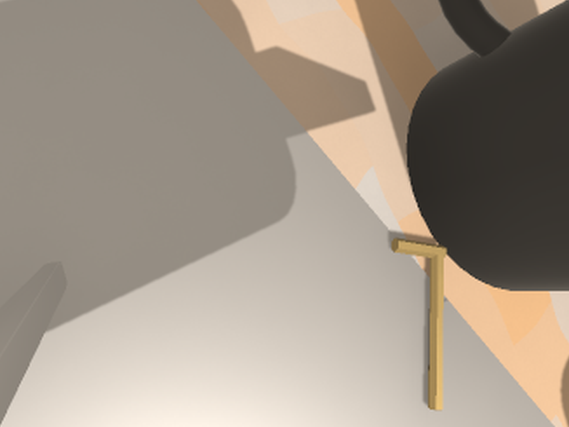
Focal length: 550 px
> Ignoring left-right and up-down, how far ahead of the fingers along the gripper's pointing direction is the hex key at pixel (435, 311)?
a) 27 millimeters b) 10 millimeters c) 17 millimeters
a
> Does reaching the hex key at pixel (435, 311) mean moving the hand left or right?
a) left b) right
b
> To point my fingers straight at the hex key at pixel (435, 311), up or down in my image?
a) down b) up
a
